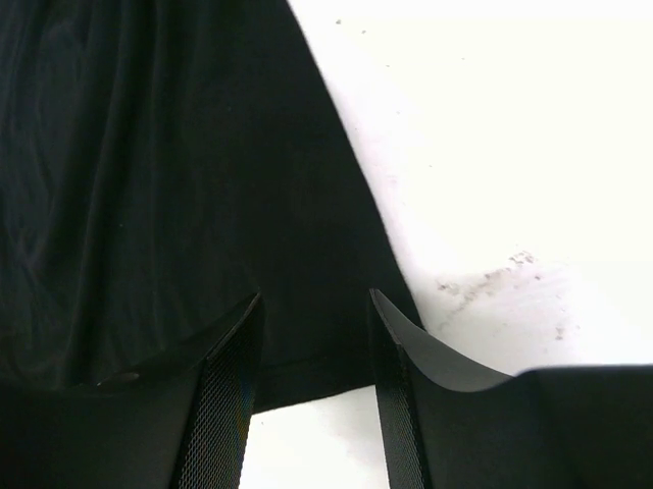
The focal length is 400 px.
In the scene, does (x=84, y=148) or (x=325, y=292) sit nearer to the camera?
(x=325, y=292)

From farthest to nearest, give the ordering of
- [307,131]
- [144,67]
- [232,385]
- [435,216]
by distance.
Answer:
[144,67] > [307,131] > [435,216] > [232,385]

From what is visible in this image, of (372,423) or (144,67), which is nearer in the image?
(372,423)

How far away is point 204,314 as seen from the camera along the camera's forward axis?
0.250 m

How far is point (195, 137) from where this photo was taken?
9.29 inches

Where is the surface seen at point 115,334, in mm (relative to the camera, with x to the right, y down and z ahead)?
(-156, 64, 292)

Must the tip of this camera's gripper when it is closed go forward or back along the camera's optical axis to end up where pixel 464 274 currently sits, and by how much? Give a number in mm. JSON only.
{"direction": "forward", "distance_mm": 29}

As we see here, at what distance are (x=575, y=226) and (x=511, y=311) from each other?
4.3 centimetres

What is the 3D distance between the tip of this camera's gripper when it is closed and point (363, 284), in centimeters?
5.6

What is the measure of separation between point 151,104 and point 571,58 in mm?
226

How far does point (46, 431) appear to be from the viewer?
0.042 m

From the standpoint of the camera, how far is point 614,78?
147mm

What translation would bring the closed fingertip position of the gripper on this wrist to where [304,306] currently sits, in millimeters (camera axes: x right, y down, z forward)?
(-8, 12, 67)

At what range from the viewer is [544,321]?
0.166 meters

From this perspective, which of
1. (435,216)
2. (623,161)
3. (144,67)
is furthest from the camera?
(144,67)

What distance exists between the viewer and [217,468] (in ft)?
0.295

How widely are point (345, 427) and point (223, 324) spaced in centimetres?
13.2

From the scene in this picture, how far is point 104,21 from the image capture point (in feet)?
0.858

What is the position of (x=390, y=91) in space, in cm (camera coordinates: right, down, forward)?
(2.9, -7.3, 18.5)

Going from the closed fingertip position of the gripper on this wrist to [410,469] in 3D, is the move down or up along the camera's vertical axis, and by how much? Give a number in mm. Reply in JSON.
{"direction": "down", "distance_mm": 23}

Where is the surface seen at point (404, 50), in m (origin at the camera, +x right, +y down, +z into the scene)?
(0.035, -0.090, 0.180)

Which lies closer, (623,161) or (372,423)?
(623,161)

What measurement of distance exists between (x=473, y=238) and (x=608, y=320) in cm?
6.0

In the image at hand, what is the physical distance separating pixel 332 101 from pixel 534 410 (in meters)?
0.185

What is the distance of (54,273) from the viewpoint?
12.34 inches

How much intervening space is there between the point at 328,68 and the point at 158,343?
20.6 centimetres

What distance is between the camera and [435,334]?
187mm
